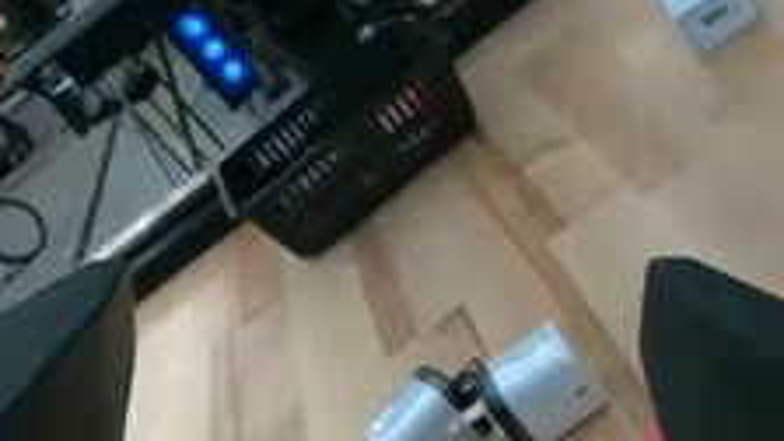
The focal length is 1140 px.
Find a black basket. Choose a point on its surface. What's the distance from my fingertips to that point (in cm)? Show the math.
Where the fingertips would meet: pixel (394, 300), depth ≈ 11.0 cm
Black basket: pixel (362, 131), depth ≈ 61.6 cm
Ahead = object depth − fingertip depth = 61.6 − 11.0 = 50.6 cm
Right of the fingertips ≈ 2.9 cm
Down from the fingertips ≈ -0.3 cm
Total distance = √(ahead² + right² + down²) = √(50.6² + 2.9² + (-0.3)²) = 50.7 cm
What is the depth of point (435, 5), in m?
0.792
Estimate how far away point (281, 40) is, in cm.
72.8
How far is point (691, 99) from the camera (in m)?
0.504
